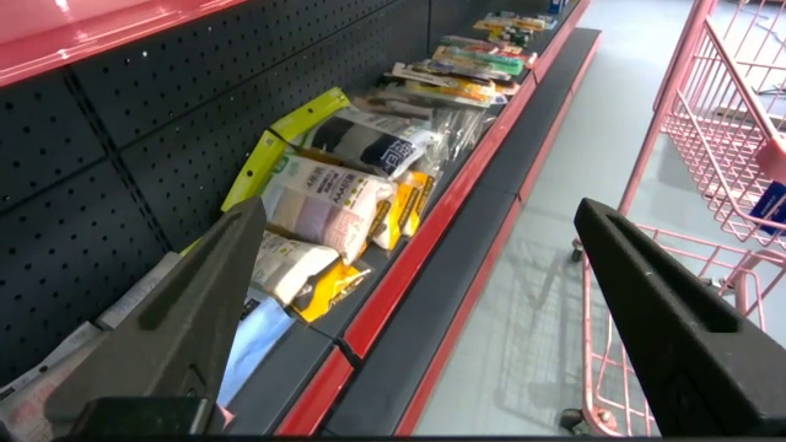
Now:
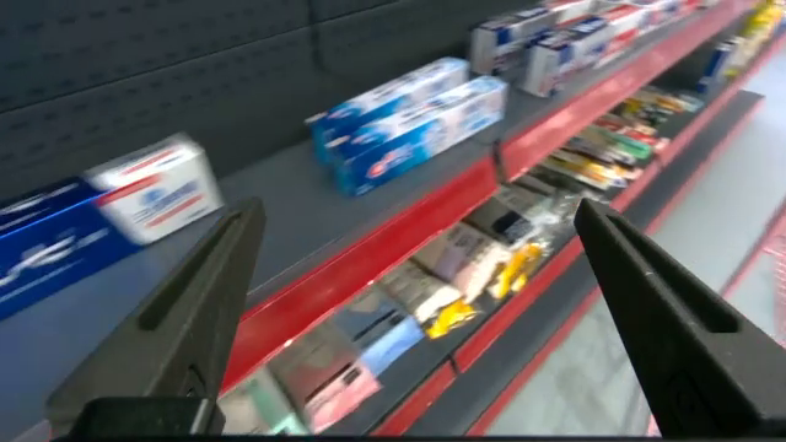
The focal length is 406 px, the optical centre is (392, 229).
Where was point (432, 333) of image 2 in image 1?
[309, 315]
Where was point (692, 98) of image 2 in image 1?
[548, 18]
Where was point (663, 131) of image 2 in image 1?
[530, 48]
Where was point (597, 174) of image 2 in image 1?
[476, 94]
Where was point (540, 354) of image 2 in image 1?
[461, 313]
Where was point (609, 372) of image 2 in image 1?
[534, 314]
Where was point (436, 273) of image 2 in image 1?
[299, 234]
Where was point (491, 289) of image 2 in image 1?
[378, 238]
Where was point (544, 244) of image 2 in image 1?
[433, 170]
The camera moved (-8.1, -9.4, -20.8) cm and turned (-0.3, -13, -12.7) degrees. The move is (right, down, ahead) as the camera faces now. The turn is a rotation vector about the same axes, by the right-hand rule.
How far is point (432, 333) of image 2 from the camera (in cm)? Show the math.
In image 1: (309, 315)
Lens distortion: small
With the camera's turn undone = (309, 315) rotated by (0.3, 13, 12.7) degrees = (385, 301)
Shift in x = 385 - 432 = -47 px
Pixels from centre = 385 - 392 = -7 px
Depth = (focal length * move right - pixels from centre * move ahead) / shift = (406 * (-8.1) - (-7) * (-20.8)) / (-47) = (-3288.6 - 145.6) / (-47) = -3434.2 / (-47) = 73.1 cm
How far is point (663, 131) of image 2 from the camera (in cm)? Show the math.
In image 1: (530, 48)
Lens distortion: small
With the camera's turn undone = (530, 48) rotated by (0.3, 13, 12.7) degrees = (687, 73)
Shift in y = 73 - 131 = -58 px
Pixels from centre = 73 - 229 = -156 px
Depth = (focal length * move down - pixels from centre * move ahead) / shift = (406 * (-9.4) - (-156) * (-20.8)) / (-58) = (-3816.4 - 3244.8) / (-58) = -7061.2 / (-58) = 121.7 cm
